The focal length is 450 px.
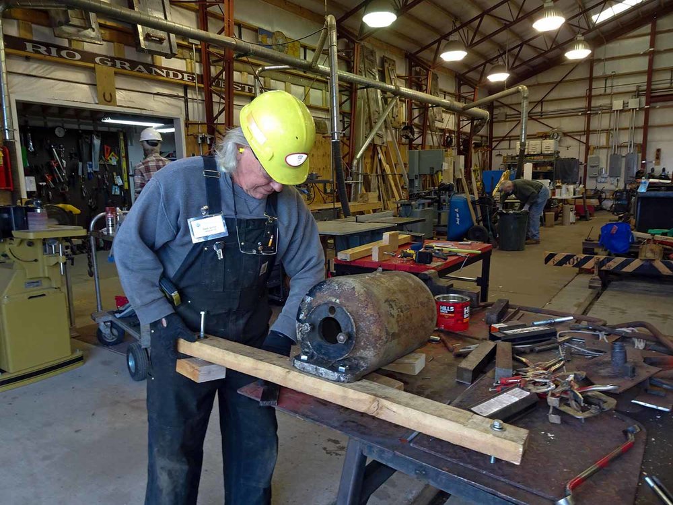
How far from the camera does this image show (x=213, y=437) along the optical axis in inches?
92.7

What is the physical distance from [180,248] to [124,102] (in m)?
5.68

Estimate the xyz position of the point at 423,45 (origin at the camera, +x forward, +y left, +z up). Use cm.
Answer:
(1177, -225, 535)

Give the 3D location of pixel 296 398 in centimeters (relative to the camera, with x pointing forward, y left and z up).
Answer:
(119, 11, -38)

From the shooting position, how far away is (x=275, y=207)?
5.01ft

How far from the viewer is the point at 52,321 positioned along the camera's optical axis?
3.04 metres

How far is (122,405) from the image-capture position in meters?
2.67

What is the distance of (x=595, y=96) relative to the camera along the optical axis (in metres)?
14.9

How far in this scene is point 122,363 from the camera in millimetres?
3277

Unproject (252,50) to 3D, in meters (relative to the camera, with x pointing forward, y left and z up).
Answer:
(5.98, 1.10, 2.66)

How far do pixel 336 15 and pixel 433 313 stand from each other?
9.23 m

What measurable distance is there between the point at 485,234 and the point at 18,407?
684 cm

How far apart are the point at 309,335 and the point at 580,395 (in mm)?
713

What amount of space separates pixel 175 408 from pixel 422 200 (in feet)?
24.8

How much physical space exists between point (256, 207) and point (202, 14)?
6592mm

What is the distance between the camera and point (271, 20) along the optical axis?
8.13 meters

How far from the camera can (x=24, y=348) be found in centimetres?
293

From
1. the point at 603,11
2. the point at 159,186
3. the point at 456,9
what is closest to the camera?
the point at 159,186

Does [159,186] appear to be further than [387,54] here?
No

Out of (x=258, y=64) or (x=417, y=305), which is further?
(x=258, y=64)

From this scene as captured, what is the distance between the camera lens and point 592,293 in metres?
5.02

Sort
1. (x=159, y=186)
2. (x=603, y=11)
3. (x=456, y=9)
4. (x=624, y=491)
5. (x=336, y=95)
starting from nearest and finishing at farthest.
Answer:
1. (x=624, y=491)
2. (x=159, y=186)
3. (x=336, y=95)
4. (x=456, y=9)
5. (x=603, y=11)

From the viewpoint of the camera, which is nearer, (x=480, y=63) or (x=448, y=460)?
(x=448, y=460)
